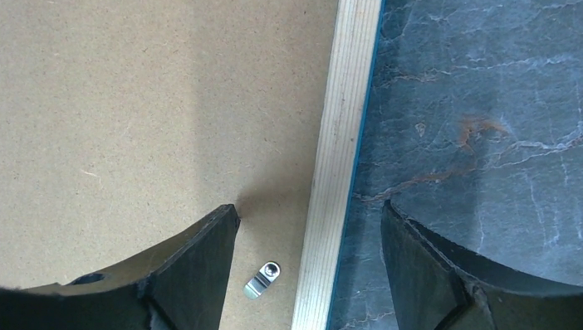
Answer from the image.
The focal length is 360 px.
(1) Pixel (85,152) is how far from the camera, in cm?
Solution: 17.5 cm
(2) How far into the scene is pixel (437,171), counting from the camera, in cm?
Solution: 14.2 cm
(3) Depth reading at pixel (335,123), in cm?
Solution: 14.4 cm
(4) distance from camera to pixel (406,9), in cm?
Solution: 13.5 cm
(5) Find the depth of pixel (413,183). Give it in cm.
Solution: 14.6 cm
